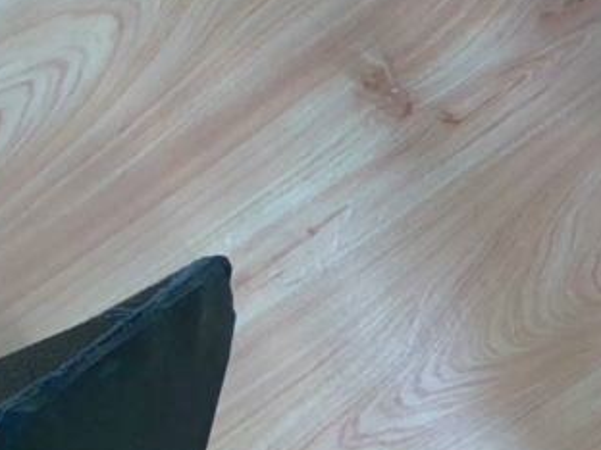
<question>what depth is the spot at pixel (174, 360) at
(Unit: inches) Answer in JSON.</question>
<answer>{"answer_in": 5.0}</answer>
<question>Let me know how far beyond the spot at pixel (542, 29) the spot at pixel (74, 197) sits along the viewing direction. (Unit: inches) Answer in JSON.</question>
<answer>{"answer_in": 2.0}</answer>
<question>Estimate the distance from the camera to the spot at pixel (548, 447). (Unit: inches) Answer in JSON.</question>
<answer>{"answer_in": 13.6}</answer>
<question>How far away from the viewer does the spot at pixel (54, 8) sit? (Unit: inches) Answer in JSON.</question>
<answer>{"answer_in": 15.2}</answer>
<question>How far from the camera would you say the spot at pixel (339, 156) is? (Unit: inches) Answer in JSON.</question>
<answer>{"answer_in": 14.2}</answer>
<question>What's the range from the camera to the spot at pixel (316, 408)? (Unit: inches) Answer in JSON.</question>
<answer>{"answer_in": 14.5}</answer>
